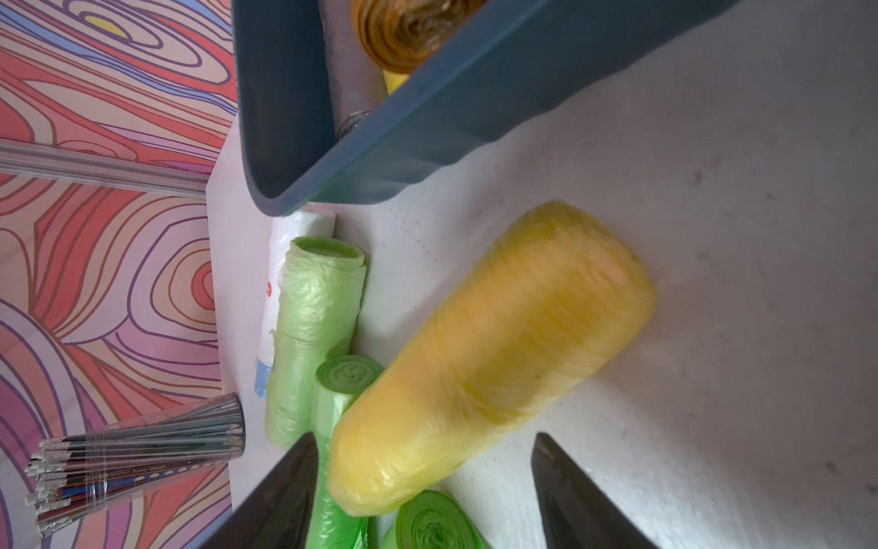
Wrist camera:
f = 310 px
Prompt: Which side of the frame, right or left, would you cut away to lose the pale green roll at [324, 267] while keeping the yellow roll at [550, 305]?
Response: Left

Prompt: If a point cloud filter discards everything beyond a cutoff distance, which of the pale green roll at [324, 267] or the yellow roll at [550, 305] could survive while the other is cut?
Response: The yellow roll

Prompt: Tap the pale green roll at [324, 267] on its left side, camera view. Does the pale green roll at [324, 267] end up farther or closer, relative to the yellow roll at [550, 305]?
Response: Closer

Prompt: Compared with the yellow roll at [550, 305], does the pale green roll at [324, 267] need the focus ring turned more toward infinity?
Response: Yes

